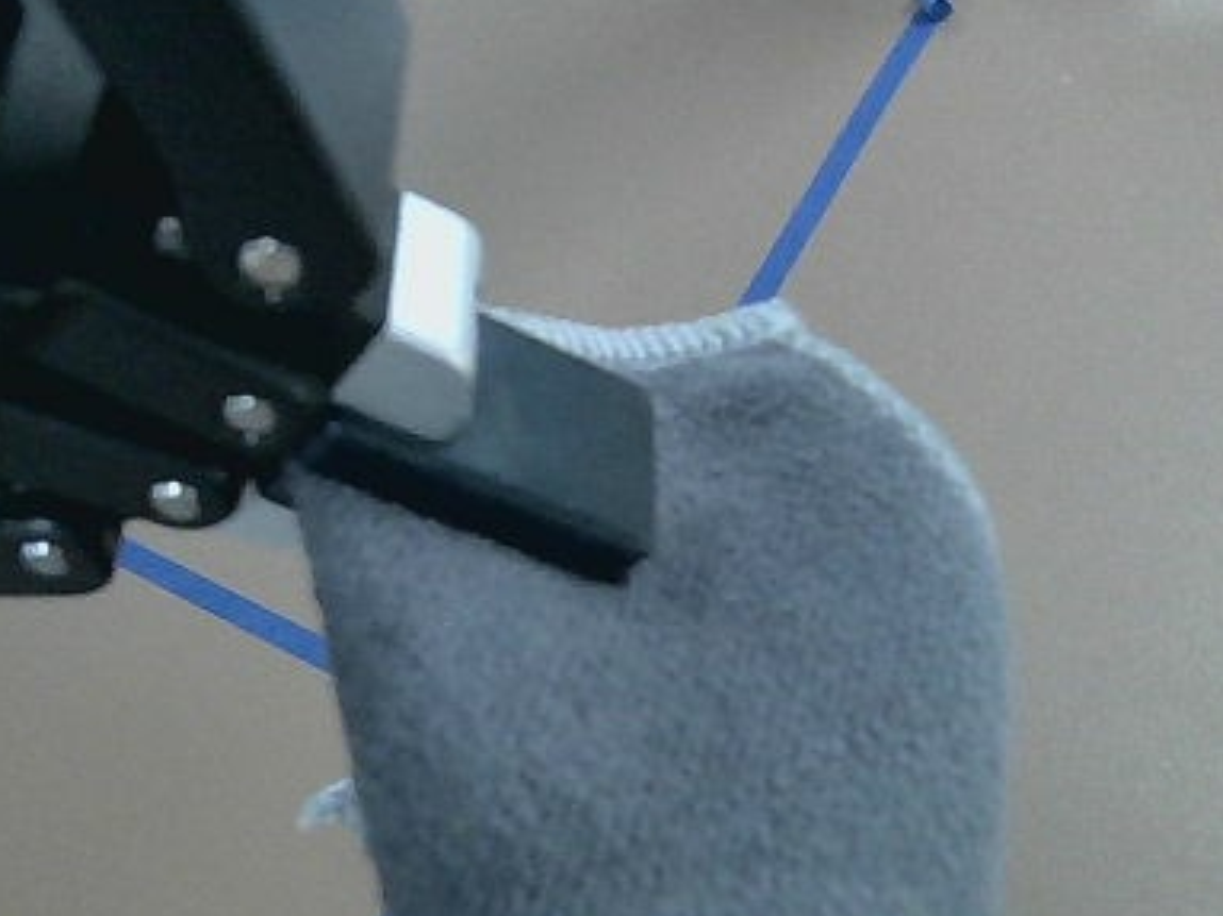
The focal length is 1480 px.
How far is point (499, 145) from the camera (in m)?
0.556
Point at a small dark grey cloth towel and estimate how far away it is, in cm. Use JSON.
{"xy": [681, 809], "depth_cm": 15.5}
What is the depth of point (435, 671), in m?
0.153
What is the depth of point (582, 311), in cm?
51.8
